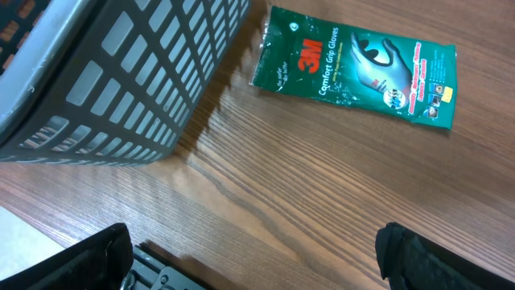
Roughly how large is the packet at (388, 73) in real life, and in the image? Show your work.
Actual size ≈ 29.4 cm
Endpoints: (261, 46), (457, 89)
Apparent size = √((457 - 261)² + (89 - 46)²) = 201 px
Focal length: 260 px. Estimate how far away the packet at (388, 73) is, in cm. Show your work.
Depth = focal length · actual size / apparent size = 260 · 29.4 / 201 = 38.0 cm
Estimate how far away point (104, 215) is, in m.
0.369
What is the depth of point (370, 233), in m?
0.353
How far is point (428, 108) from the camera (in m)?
0.370
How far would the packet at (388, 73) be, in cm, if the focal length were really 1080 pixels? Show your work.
Depth = focal length · actual size / apparent size = 1080 · 29.4 / 201 = 158.0 cm
